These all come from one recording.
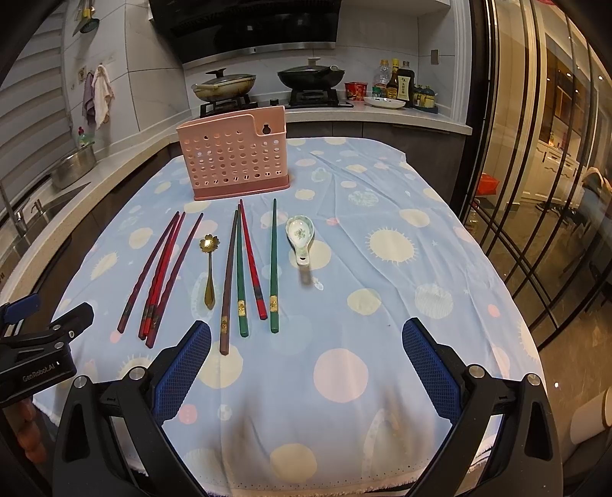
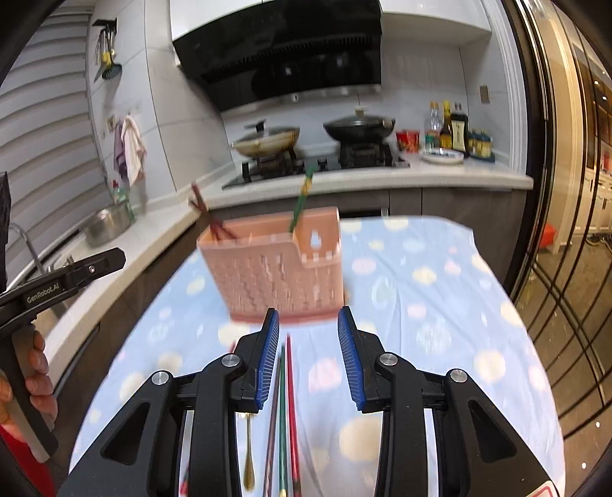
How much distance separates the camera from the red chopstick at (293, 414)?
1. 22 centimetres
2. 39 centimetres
1
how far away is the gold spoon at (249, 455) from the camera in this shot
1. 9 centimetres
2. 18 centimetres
2
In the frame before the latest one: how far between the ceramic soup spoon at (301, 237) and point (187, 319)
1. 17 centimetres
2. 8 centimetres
1
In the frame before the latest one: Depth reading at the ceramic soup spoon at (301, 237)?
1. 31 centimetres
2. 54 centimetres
1
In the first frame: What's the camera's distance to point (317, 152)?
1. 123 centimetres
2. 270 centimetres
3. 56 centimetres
3
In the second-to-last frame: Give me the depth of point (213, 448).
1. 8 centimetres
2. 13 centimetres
2
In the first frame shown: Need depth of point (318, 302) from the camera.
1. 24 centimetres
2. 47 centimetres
1
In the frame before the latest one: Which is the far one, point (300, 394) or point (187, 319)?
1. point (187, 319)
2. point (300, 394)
1
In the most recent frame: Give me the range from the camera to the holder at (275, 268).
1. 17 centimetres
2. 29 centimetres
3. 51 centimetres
2
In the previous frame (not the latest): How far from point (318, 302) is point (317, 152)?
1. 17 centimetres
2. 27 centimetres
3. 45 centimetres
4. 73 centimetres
3
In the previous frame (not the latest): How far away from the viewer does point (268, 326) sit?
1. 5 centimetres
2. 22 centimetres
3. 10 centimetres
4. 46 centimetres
2
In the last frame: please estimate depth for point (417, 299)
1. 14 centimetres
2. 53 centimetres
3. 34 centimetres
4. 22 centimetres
3
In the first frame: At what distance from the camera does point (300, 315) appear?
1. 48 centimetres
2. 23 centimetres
2
